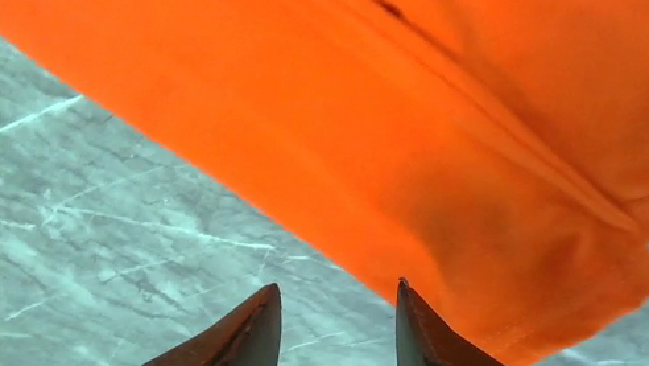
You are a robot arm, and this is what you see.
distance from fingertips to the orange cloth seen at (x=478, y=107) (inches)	3.0
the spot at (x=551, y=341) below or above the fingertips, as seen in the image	below
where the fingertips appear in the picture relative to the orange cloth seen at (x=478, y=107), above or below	below
